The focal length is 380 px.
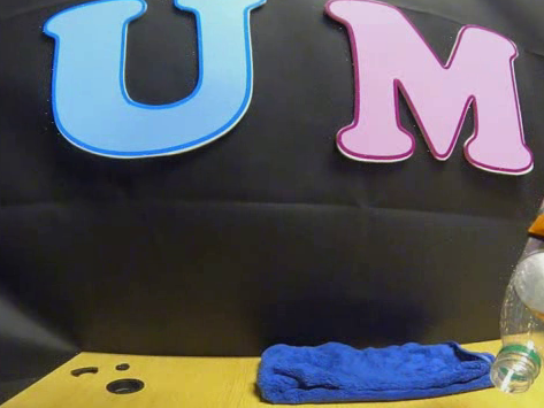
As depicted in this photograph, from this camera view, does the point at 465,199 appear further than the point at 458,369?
Yes

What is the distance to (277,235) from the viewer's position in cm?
52.3

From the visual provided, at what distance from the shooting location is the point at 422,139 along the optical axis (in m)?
0.526

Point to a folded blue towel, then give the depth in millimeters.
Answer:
(372,370), 481 millimeters

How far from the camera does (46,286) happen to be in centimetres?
49.7

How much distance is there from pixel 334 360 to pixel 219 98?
1.545ft

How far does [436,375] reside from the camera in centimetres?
44.1

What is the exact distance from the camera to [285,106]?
1.659 feet

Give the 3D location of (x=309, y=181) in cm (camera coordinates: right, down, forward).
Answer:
(5.4, -3.8, 51.8)

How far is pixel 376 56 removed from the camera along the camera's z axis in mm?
508

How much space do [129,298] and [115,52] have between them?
42.7 centimetres

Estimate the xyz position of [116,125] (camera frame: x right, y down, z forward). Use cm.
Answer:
(-20.4, -13.0, 46.3)

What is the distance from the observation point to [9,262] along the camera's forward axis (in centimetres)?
47.9

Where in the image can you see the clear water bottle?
[530,315]

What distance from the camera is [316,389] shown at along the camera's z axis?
1.394 ft

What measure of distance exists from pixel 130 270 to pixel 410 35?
611 mm

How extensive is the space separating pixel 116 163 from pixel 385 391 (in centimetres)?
51.1
